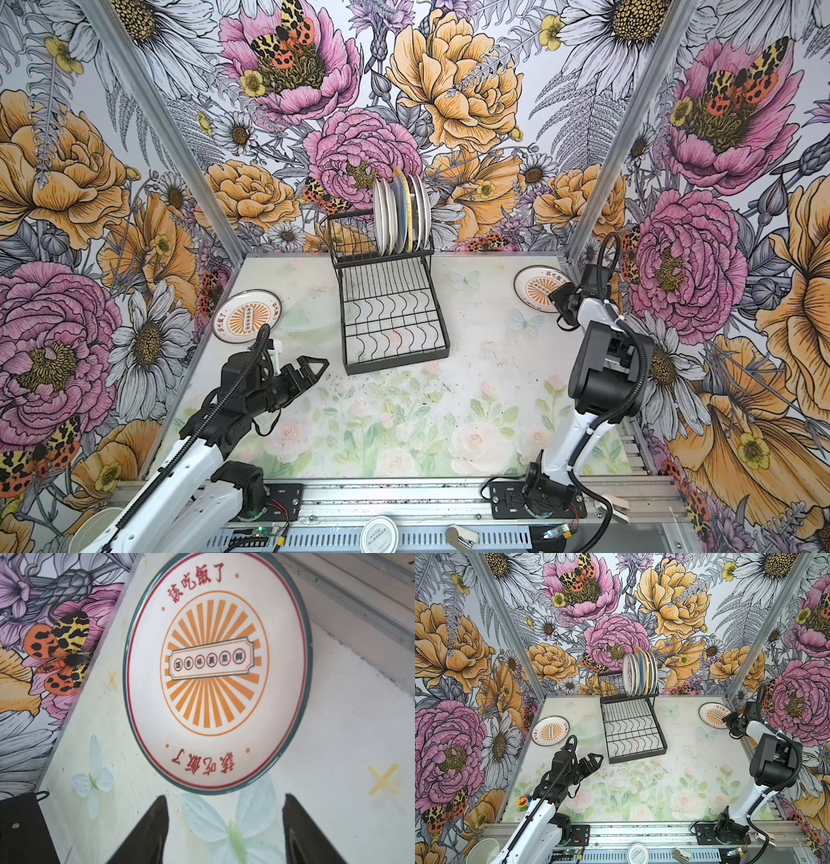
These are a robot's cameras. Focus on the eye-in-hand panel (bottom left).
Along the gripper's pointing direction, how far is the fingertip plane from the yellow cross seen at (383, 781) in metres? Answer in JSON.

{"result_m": 0.030}

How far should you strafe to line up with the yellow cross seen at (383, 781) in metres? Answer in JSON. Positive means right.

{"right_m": 0.099}

